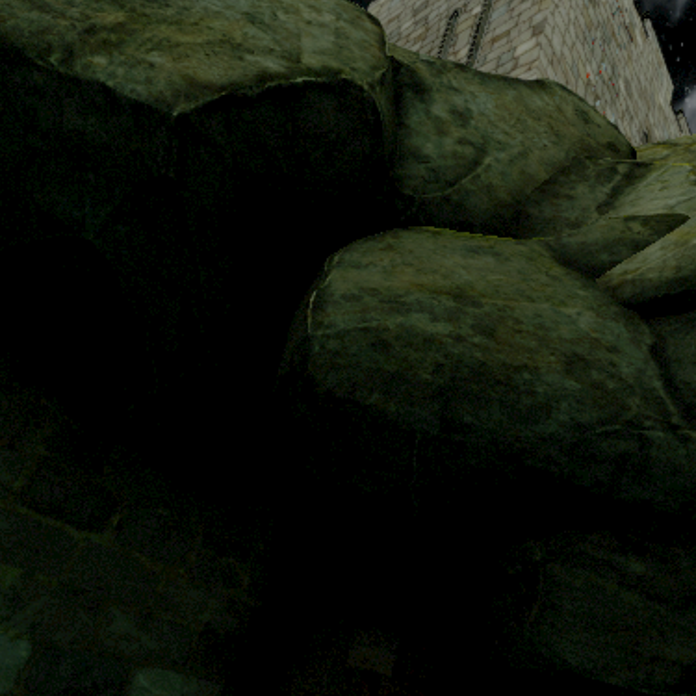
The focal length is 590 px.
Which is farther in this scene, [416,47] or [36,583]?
[416,47]

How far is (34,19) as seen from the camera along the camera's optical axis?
387cm

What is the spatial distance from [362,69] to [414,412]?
7.80 ft

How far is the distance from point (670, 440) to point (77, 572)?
4.70 meters

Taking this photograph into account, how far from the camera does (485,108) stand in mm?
5182

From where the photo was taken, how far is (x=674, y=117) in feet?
59.1

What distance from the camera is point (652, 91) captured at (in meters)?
16.5

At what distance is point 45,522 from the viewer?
4859 mm

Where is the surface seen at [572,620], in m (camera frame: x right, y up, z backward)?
(1.46, -1.77, -3.53)

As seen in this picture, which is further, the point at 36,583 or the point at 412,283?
the point at 36,583

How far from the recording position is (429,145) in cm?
493

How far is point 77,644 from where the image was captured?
189 inches

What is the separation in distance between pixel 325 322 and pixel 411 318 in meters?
0.52

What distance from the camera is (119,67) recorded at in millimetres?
3802

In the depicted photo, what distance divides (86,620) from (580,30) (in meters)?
13.6

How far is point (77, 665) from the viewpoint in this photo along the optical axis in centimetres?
476

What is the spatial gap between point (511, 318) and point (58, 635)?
14.3 ft

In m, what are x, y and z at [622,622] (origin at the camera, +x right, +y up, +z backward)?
(1.75, -1.75, -3.45)

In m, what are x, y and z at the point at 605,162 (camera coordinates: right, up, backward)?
(2.19, 1.51, -5.18)

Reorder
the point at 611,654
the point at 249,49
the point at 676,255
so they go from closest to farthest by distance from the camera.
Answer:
the point at 611,654
the point at 676,255
the point at 249,49

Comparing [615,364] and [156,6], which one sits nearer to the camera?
[615,364]

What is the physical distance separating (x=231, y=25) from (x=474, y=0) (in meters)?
12.1

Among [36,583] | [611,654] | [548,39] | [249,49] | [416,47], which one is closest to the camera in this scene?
[611,654]
